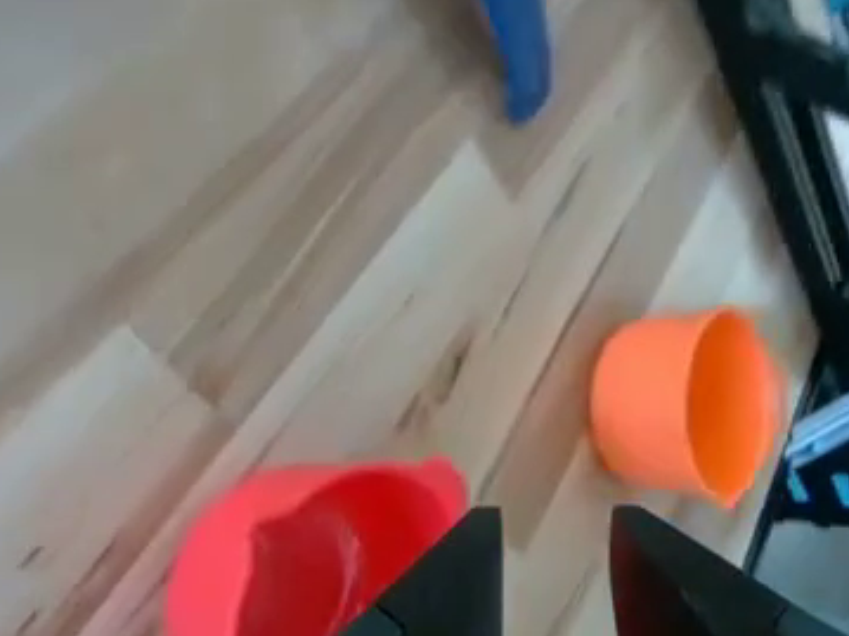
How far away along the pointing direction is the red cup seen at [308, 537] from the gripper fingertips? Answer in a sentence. The forward distance from the fingertips along the gripper's pointing direction to the red cup seen at [308, 537] is 11.1 centimetres.
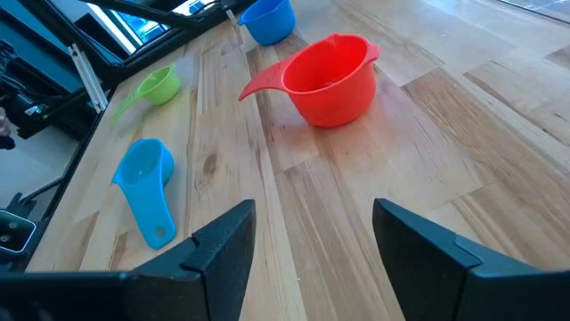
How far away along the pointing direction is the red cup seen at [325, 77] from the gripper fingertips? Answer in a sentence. The forward distance from the fingertips along the gripper's pointing direction to the red cup seen at [325, 77] is 19.9 centimetres.
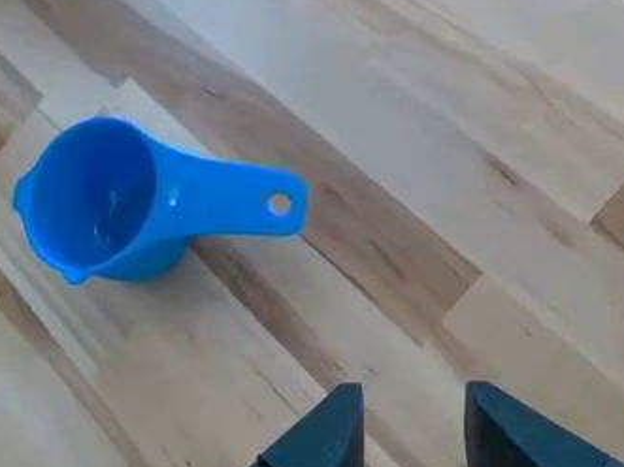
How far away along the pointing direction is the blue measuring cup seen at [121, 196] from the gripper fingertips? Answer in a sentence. The forward distance from the fingertips along the gripper's pointing direction to the blue measuring cup seen at [121, 196] is 23.4 centimetres.
